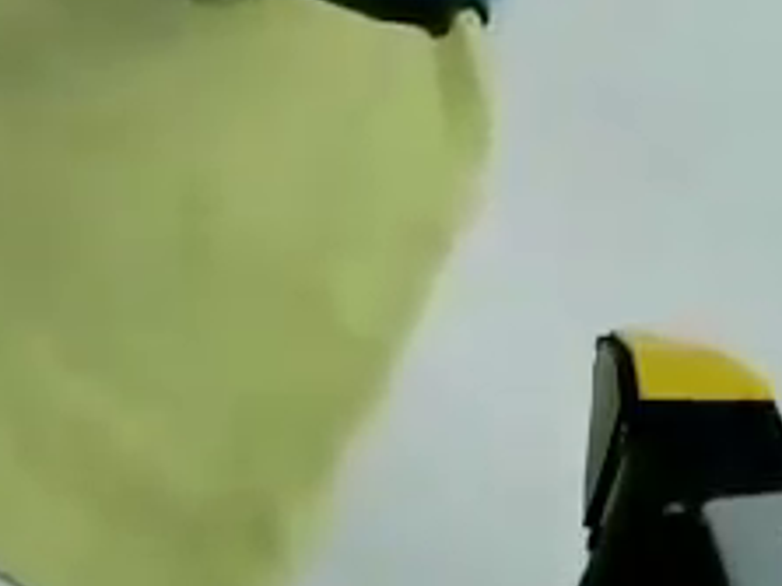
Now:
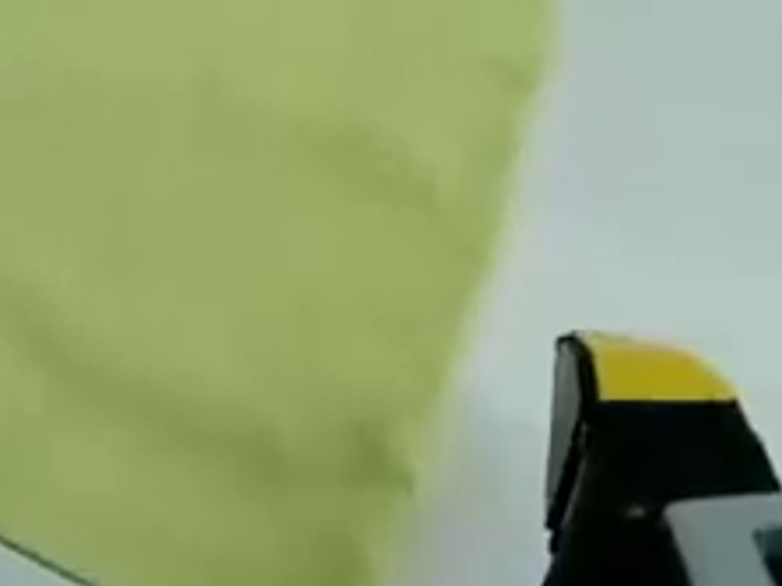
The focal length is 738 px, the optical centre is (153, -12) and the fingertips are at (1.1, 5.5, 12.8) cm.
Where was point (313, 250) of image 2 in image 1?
[243, 362]
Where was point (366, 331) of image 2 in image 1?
[275, 430]
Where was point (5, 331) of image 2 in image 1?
out of view
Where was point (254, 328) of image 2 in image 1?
[187, 417]
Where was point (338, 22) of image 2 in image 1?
[290, 171]
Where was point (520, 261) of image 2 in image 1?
[410, 387]
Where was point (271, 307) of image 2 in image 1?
[203, 402]
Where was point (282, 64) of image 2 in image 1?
[238, 202]
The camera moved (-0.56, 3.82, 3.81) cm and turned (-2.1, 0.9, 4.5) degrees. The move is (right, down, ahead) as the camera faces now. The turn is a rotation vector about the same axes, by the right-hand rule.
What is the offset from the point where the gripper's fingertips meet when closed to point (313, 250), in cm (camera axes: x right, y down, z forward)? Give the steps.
Match in image 1: (243, 362)
Lens distortion: too large to triangulate
Depth by eye ~ 15.0 cm
Right of the camera ~ 3.5 cm
Down from the camera ~ 5.7 cm
From the fingertips = (right, down, depth) - fingertips = (3.5, 5.7, 15.0) - (1.1, 5.5, 12.8) = (2.4, 0.2, 2.2) cm
Between the fingers? no
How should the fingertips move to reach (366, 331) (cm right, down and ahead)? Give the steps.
Match in image 1: (275, 430)
Lens distortion: noticeable, but triangulation still works here
Without the rotation = (275, 430) rotated by (2.1, -0.9, -4.5) degrees = (293, 383)
Parallax in x = 293 - 366 = -73 px
Pixels from centre = 293 - 153 = 140 px
Depth = (focal length * move right - pixels from centre * move ahead) / parallax = (738 * (-0.56) - 140 * 3.81) / (-73) = (-413.28 - 533.4) / (-73) = -946.68 / (-73) = 13.0 cm
Right of the camera ~ 4.2 cm
Down from the camera ~ 6.8 cm
From the fingertips = (right, down, depth) - fingertips = (4.2, 6.8, 13.0) - (1.1, 5.5, 12.8) = (3.1, 1.3, 0.2) cm
Between the fingers? maybe
